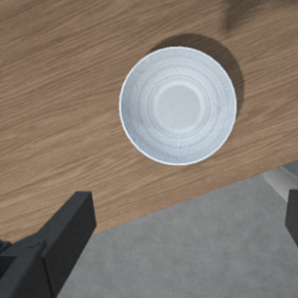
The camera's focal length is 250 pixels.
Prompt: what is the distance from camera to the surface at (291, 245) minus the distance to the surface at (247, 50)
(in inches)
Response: ~26.3 inches.

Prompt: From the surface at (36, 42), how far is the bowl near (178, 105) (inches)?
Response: ~11.0 inches.

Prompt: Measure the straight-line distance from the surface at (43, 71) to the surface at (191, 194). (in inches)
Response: ~14.2 inches.

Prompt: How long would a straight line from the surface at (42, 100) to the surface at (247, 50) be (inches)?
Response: ~15.3 inches.

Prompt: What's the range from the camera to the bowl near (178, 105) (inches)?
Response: ~18.1 inches.

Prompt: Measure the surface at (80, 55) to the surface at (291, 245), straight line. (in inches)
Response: ~46.1 inches.

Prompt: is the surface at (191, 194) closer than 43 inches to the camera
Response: Yes.

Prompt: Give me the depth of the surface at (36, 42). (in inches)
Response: ~19.1 inches.

